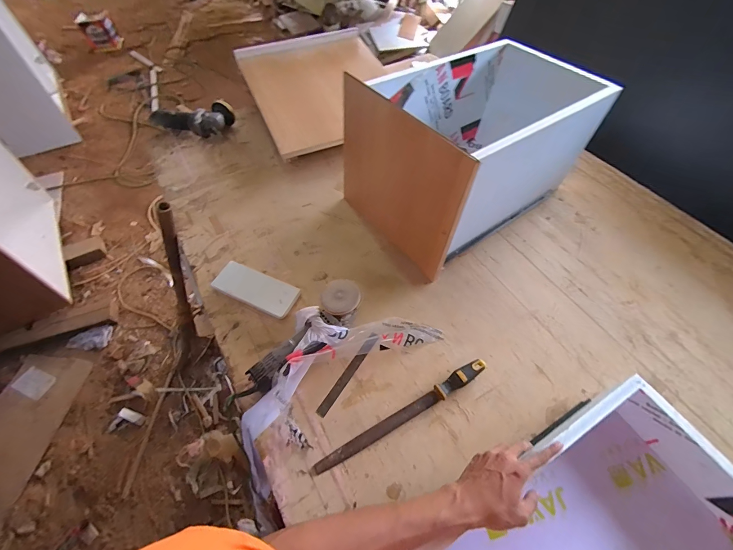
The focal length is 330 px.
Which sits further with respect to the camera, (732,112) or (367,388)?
(732,112)

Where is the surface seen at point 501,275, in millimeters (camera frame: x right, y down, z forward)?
(331, 1, 815)

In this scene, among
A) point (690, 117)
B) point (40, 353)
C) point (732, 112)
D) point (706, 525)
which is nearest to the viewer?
point (706, 525)

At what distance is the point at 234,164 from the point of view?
1.05 metres

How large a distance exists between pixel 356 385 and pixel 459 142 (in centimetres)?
82.2

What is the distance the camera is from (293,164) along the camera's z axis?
1034 millimetres

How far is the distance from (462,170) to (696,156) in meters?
1.53

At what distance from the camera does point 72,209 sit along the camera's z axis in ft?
7.14

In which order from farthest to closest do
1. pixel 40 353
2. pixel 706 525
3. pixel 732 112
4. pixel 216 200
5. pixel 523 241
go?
pixel 40 353 > pixel 732 112 > pixel 216 200 > pixel 523 241 > pixel 706 525

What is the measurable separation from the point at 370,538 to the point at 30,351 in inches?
83.69

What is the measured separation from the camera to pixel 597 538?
517 millimetres

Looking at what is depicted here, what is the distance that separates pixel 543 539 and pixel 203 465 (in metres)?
1.30

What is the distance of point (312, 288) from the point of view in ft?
2.57

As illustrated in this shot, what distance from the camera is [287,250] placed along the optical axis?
0.85 m

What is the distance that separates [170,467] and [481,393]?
4.506 feet

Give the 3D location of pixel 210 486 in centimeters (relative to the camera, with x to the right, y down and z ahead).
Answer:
(-62.2, 84.0, 132.0)

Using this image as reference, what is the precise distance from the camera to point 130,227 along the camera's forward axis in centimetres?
208.9

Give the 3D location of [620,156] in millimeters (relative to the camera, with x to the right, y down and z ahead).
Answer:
(1232, -573, 1610)

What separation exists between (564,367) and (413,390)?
1.027ft

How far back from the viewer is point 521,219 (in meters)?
0.91

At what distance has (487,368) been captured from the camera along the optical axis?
66.6 cm

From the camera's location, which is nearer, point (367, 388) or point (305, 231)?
point (367, 388)

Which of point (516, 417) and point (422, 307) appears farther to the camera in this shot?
point (422, 307)
